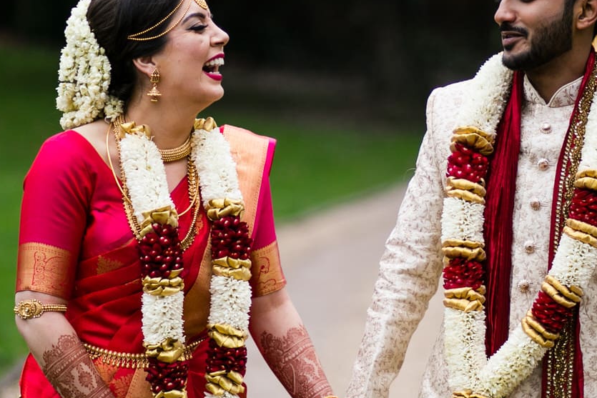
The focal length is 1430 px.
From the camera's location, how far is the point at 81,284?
336 centimetres

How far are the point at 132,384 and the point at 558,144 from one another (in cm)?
116

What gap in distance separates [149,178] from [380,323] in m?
0.64

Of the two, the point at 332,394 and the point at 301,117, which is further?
the point at 301,117

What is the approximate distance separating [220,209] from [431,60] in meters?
27.0

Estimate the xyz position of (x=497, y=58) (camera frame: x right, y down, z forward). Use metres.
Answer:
(0.49, -0.34, 3.53)

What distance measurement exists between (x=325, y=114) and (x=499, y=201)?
25.7m

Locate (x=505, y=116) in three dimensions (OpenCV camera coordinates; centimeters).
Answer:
(50, -20, 345)

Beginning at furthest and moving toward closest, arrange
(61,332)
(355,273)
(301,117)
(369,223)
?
(301,117), (369,223), (355,273), (61,332)

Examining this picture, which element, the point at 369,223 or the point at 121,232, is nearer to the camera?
the point at 121,232

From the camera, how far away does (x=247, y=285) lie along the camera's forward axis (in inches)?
136

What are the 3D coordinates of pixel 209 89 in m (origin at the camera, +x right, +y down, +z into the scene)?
(-0.21, -0.26, 3.42)

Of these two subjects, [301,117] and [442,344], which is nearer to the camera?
[442,344]

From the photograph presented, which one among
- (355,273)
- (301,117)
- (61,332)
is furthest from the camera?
(301,117)

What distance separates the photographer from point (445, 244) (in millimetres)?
3352

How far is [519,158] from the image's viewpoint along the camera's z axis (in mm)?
3428

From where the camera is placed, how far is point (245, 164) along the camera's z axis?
3.55 meters

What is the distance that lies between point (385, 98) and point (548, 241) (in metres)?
25.4

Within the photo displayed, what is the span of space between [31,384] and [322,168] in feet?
58.4

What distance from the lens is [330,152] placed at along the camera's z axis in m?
23.2

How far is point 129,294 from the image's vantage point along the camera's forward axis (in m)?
3.34

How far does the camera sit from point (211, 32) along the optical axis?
3.47 meters

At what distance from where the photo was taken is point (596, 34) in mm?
3487
